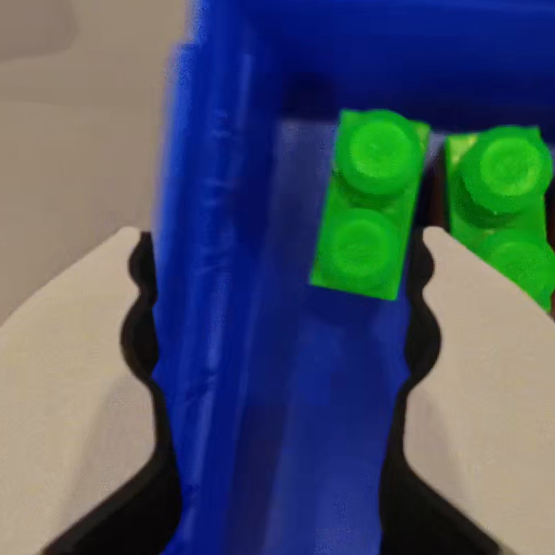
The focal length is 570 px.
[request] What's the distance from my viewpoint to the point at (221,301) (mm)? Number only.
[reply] 216
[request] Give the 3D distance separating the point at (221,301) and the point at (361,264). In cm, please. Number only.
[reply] 5.9
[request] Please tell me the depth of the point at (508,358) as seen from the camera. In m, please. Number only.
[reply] 0.088
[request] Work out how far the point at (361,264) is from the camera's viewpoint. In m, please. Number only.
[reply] 0.185
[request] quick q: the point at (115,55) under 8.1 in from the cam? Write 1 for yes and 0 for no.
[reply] 0
